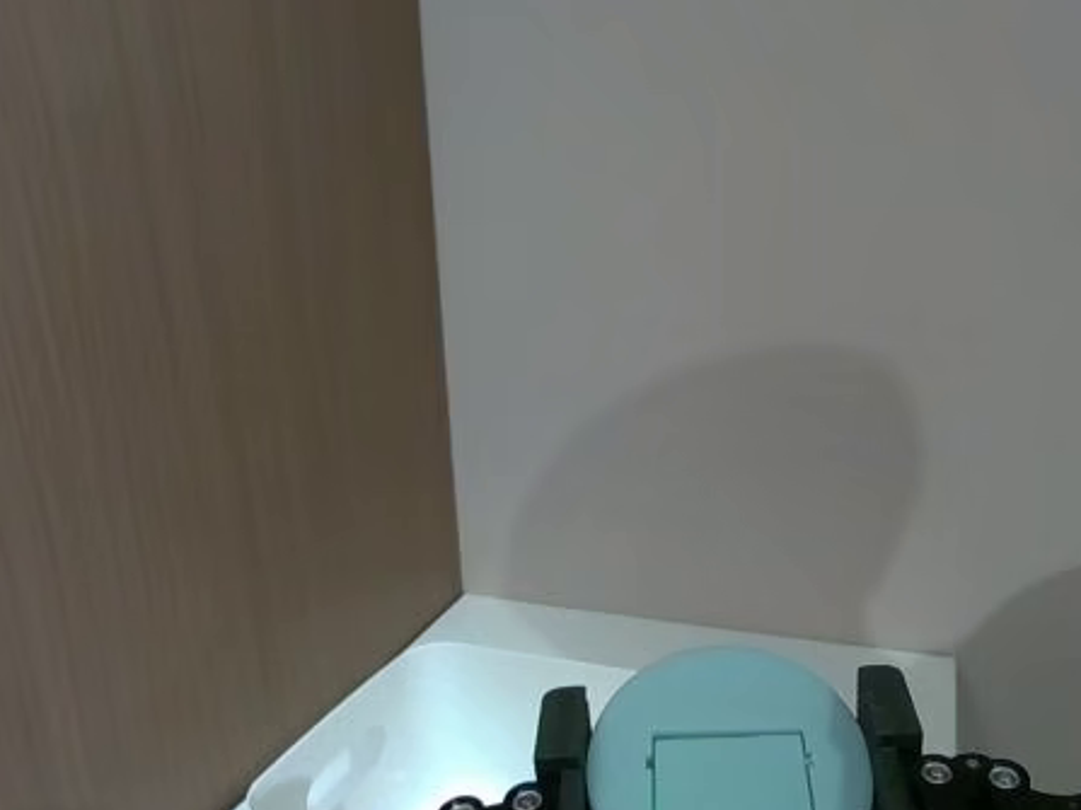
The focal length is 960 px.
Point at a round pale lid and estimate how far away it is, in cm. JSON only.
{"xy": [724, 791], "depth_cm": 16.3}
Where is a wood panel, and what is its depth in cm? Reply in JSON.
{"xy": [153, 320], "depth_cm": 57.1}
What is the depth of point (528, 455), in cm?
91.6
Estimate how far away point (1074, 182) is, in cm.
72.2
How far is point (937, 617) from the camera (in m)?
0.852
